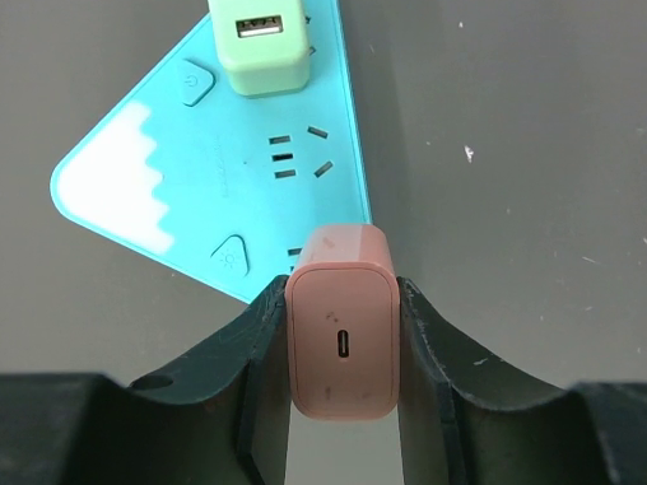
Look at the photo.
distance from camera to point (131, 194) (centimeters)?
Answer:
18.5 cm
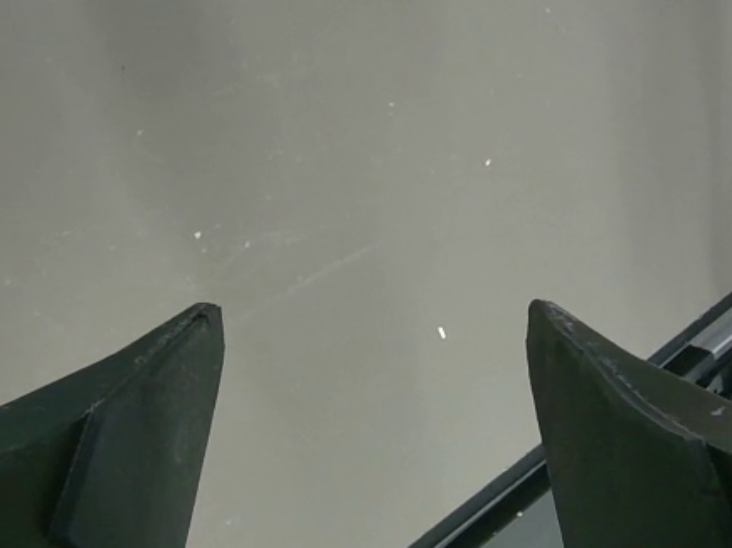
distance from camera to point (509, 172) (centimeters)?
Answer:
33.3 cm
